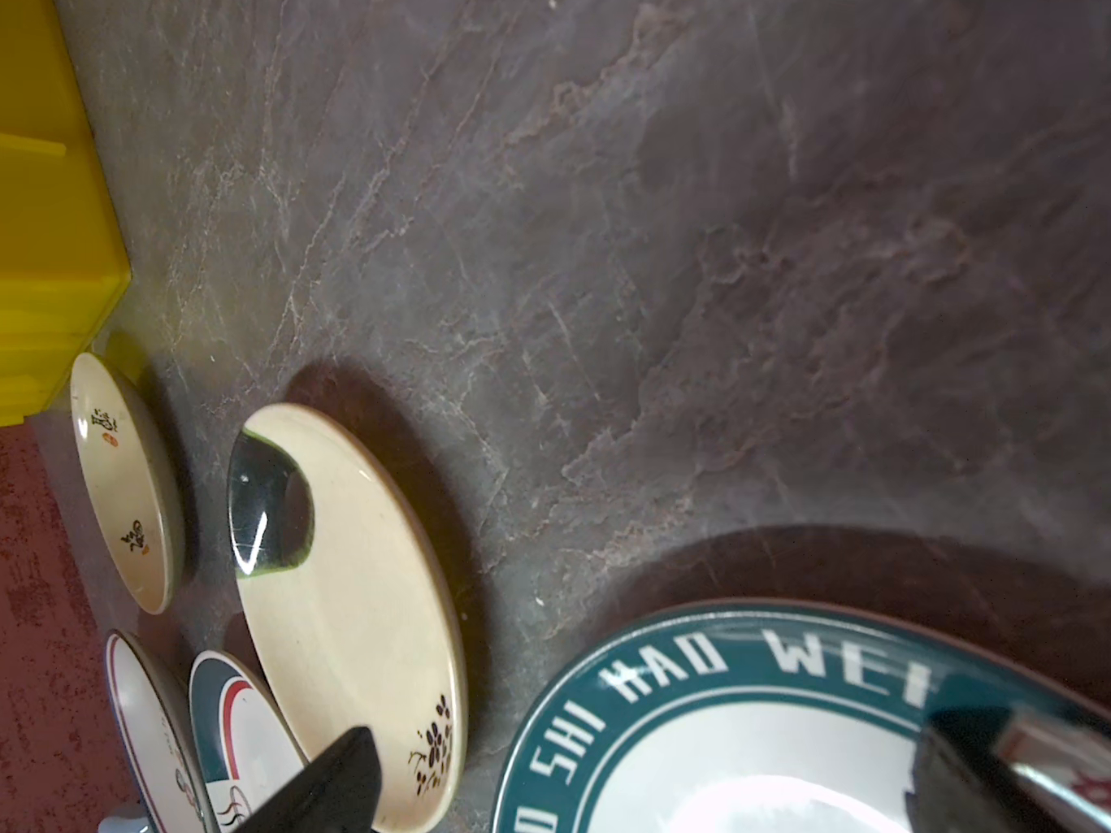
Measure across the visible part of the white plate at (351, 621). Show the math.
True size ~ 14.4 cm
Edge pixels: (271, 405), (430, 828)
Apparent size = sqrt((430 - 271)**2 + (828 - 405)**2) = 452 px
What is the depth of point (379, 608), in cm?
20.5
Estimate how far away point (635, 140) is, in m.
0.112
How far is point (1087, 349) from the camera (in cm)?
7.8
